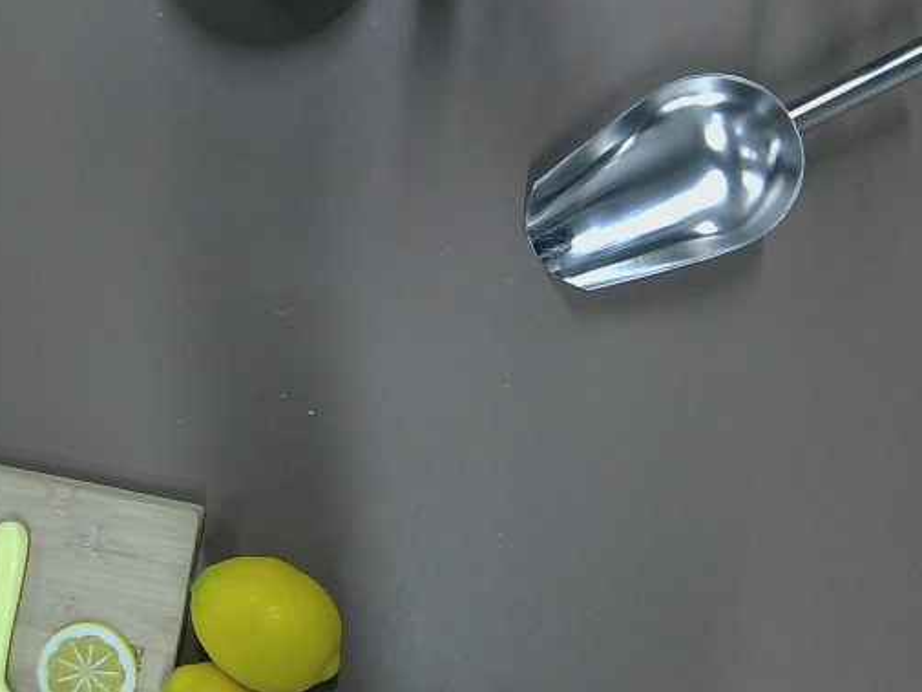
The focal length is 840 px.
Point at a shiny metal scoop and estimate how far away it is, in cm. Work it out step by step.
Location: (696, 170)
Opposite edges: (704, 75), (758, 238)
Size in the image = √((758 - 704)² + (238 - 75)²) = 172 px
True size ≈ 9.4 cm
Depth = focal length · true size / size in the image = 840 · 9.4 / 172 = 45.9 cm
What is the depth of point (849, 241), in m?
0.490
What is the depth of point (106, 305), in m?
0.521
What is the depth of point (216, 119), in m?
0.520
